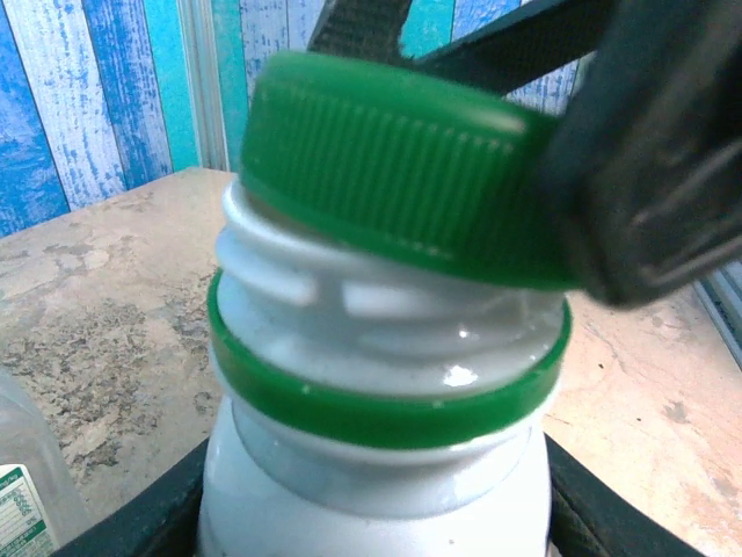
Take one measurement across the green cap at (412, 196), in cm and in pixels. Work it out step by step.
Actual size ~ 1.8 cm
Opposite edges: (397, 259), (440, 81)
Apparent size = sqrt((440 - 397)**2 + (259 - 81)**2) = 183 px
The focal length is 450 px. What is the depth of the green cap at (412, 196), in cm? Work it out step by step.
Distance = focal length * actual size / apparent size = 450 * 1.8 / 183 = 4.4 cm
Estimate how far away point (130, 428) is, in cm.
26.8
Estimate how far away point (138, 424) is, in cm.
27.1
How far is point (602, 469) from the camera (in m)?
0.26
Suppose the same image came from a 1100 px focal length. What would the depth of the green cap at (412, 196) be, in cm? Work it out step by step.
Distance = focal length * actual size / apparent size = 1100 * 1.8 / 183 = 10.8 cm
